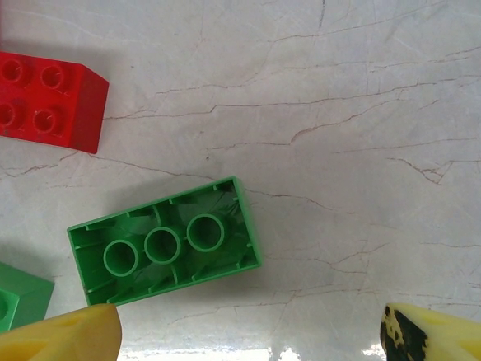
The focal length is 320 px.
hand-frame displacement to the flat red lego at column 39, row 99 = left: 7.8cm, up: 5.3cm, forward: 5.5cm
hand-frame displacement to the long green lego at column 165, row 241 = left: 3.1cm, up: 0.5cm, forward: 3.3cm
